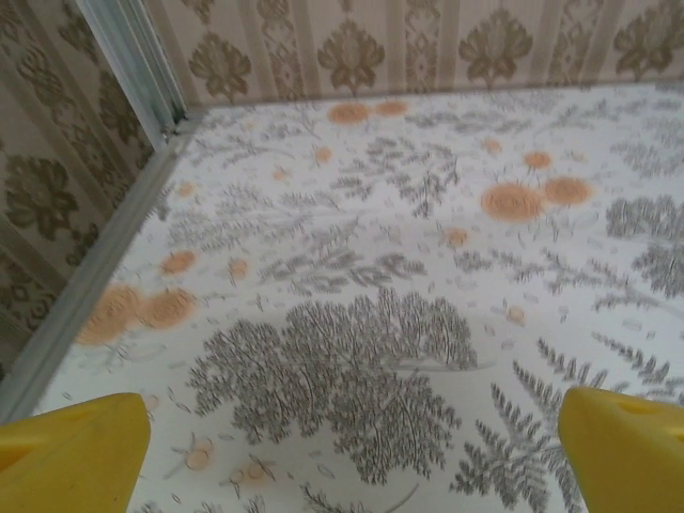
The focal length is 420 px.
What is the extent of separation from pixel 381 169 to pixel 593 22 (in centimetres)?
25.0

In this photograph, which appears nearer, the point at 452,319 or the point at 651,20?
the point at 452,319

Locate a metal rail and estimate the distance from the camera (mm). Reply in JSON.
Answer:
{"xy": [86, 289], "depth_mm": 302}

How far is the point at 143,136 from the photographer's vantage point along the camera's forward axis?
0.46 meters

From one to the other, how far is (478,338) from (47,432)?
7.81 inches

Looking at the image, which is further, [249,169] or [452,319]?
[249,169]

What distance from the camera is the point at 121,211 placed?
1.295ft

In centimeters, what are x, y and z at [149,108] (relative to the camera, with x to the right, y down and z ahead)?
(-21.6, -16.3, 45.3)

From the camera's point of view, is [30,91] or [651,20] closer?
[30,91]

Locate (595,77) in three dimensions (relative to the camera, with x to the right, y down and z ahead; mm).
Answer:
(250, -180, 412)

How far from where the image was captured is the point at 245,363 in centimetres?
23.2

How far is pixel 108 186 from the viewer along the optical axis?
0.41 metres

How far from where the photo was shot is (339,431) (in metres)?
0.20

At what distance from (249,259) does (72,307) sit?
0.431ft

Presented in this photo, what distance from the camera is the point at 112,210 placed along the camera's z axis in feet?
1.35

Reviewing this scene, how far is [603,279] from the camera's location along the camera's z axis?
0.24 meters

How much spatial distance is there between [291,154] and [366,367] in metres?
0.21

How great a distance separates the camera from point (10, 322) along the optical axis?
307mm
